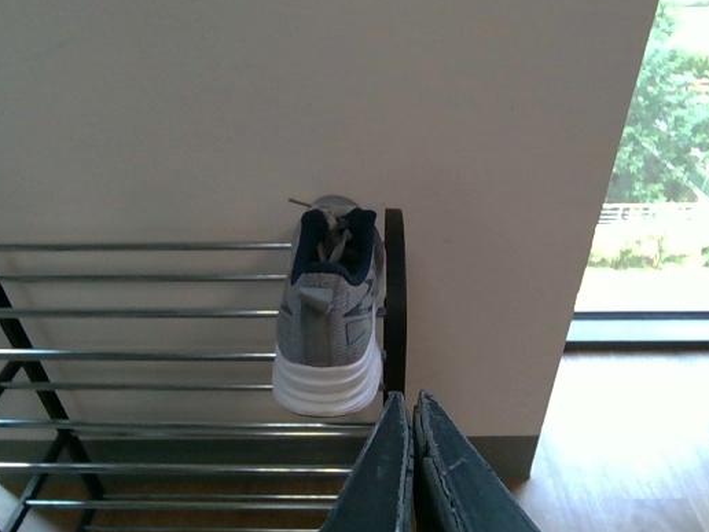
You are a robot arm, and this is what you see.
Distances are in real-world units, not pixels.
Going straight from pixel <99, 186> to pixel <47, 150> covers 0.060 m.
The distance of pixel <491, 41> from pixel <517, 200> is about 0.171 m.
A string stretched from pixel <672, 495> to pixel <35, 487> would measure 1.000 m.
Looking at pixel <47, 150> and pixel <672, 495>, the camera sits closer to pixel <47, 150>.
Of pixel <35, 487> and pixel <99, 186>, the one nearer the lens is pixel <99, 186>.
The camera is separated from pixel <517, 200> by 0.602 m.
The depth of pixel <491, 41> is 0.513 m.
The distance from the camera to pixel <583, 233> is 0.628 m.
